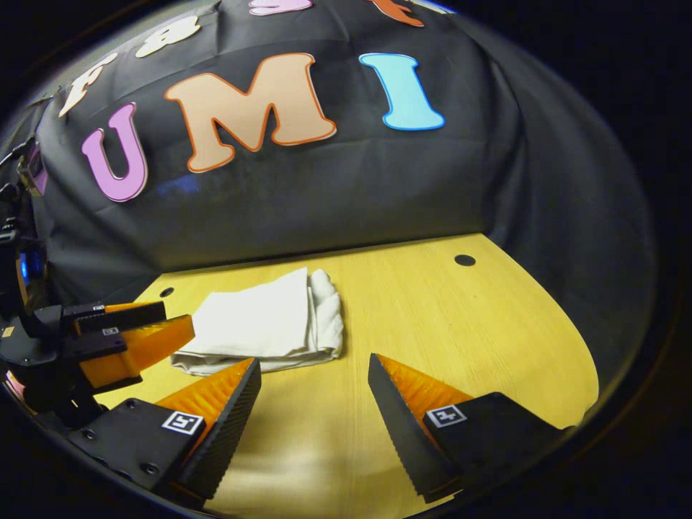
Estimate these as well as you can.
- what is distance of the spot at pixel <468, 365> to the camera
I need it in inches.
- About 11.0 in
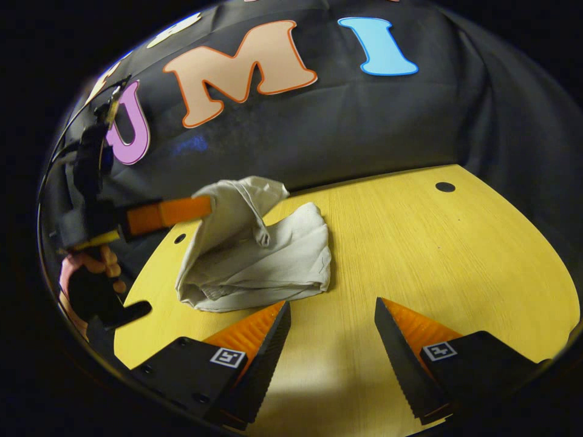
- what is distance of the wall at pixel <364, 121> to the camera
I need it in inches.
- About 16.3 in
